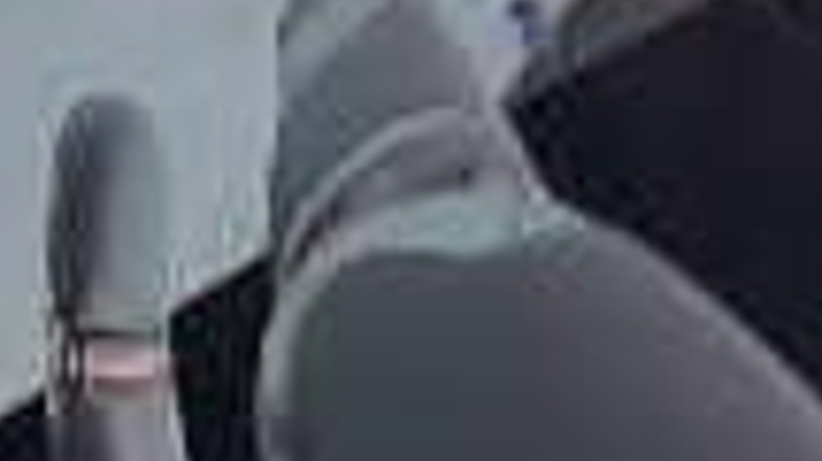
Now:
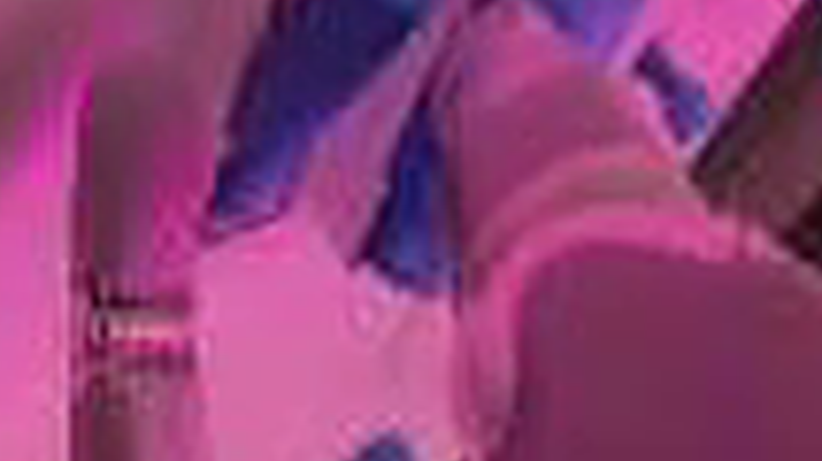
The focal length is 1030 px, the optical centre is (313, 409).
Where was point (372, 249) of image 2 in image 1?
out of view
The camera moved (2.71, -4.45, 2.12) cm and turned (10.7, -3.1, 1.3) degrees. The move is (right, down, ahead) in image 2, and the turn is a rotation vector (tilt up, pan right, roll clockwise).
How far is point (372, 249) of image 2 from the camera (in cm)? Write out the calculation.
In image 1: out of view, so can't triangulate
Depth by eye ≈ 18.3 cm
